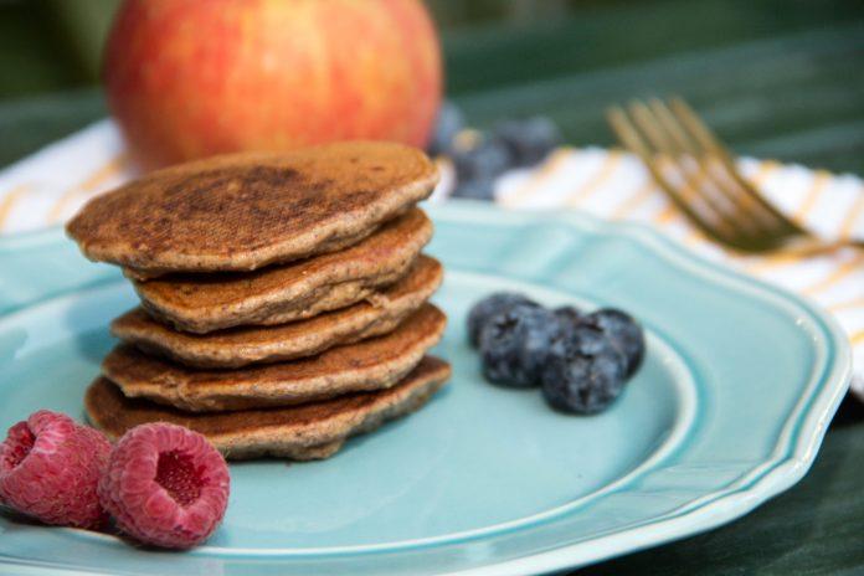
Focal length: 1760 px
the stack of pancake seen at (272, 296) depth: 30.1 cm
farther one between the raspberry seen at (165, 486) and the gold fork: The gold fork
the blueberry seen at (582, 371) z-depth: 33.1 cm
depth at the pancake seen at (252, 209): 31.3 cm
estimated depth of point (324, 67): 42.0 cm
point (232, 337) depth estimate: 30.7 cm
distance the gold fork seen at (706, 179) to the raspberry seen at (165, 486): 20.4 cm
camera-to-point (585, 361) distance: 33.3 cm
